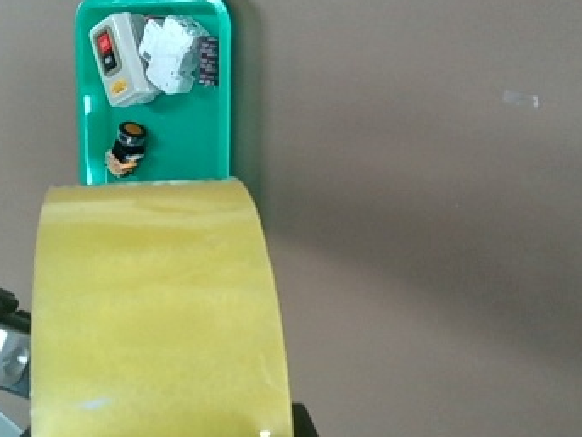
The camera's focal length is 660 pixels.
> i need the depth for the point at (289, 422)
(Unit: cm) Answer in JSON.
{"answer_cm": 12.8}
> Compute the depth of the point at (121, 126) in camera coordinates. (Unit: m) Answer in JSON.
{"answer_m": 0.787}
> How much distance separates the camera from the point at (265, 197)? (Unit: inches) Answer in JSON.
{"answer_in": 28.3}
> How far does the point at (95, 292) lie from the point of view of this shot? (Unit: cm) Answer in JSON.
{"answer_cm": 13.2}
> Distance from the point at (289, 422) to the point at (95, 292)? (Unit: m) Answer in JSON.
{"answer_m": 0.046}
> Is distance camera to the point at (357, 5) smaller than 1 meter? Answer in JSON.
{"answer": true}
